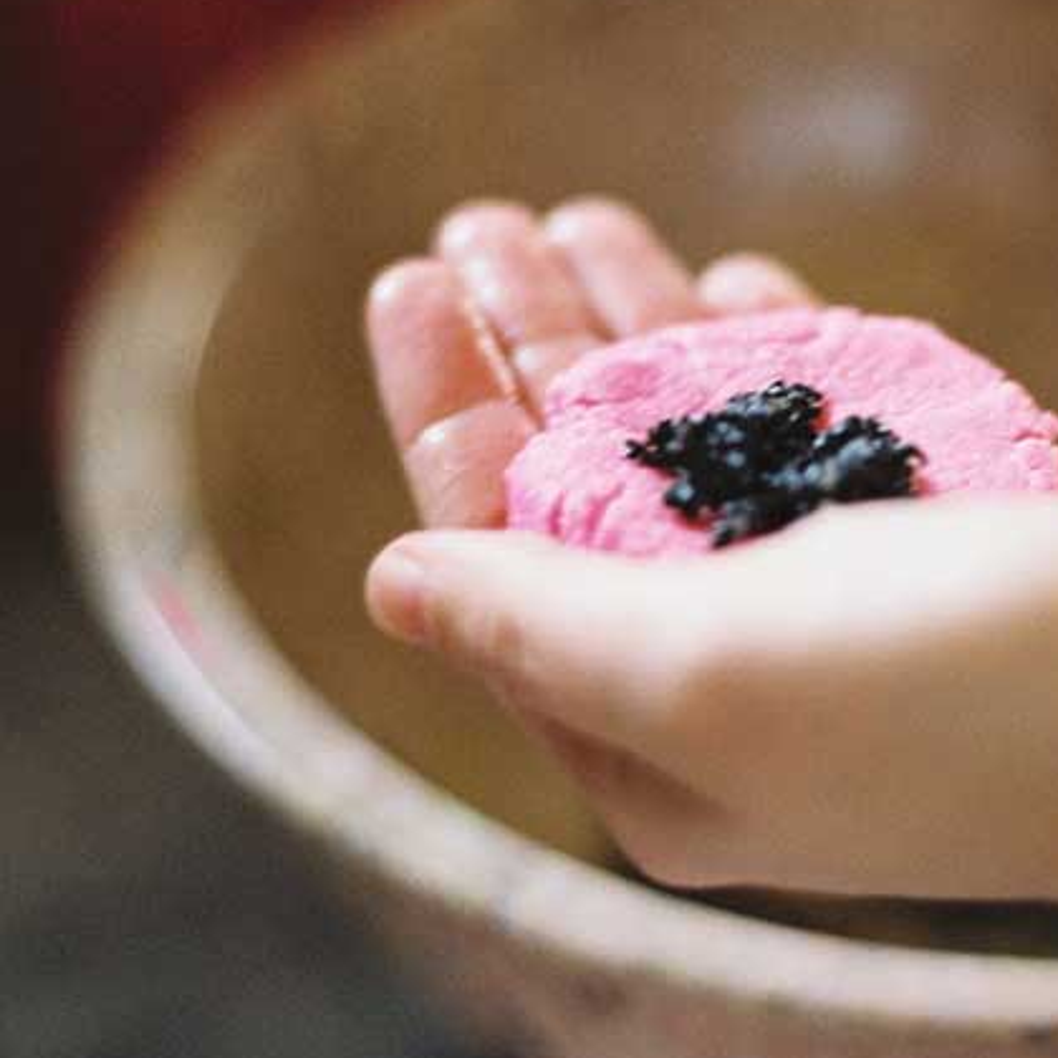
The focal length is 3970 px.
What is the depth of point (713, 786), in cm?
41.6
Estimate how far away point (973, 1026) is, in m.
0.51
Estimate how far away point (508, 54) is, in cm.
61.6
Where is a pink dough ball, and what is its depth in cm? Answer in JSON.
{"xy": [746, 362], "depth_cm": 42.7}
